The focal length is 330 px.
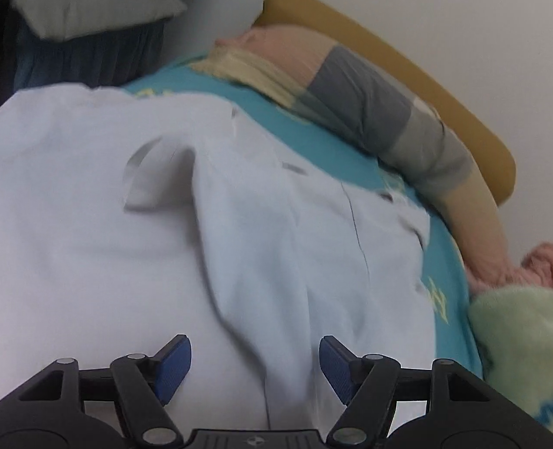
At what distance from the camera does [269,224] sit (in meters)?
0.189

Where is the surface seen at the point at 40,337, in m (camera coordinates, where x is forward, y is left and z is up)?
(0.114, 0.109, -0.049)

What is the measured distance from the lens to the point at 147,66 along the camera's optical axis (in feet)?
2.487

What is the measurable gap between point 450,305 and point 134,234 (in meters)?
0.365

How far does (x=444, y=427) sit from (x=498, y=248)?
0.597 meters

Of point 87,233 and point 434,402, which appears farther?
point 87,233

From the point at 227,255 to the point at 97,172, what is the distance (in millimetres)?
109

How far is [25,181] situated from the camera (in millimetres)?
158

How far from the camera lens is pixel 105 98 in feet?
0.822

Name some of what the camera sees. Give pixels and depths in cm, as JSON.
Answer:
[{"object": "long patchwork pillow", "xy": [384, 105], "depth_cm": 47.1}, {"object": "pale white shirt", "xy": [123, 231], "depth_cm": 17.8}, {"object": "mustard headboard", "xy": [447, 103], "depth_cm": 72.6}]

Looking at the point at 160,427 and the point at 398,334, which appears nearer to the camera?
the point at 160,427

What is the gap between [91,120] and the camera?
0.221 meters

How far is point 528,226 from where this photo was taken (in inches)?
35.22

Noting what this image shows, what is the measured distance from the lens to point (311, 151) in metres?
0.404

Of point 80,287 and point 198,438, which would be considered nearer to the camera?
point 198,438

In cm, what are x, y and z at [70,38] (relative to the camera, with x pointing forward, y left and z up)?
(40.6, 34.0, 33.6)

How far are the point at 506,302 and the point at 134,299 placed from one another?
38.0cm

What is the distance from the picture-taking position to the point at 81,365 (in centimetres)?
11.7
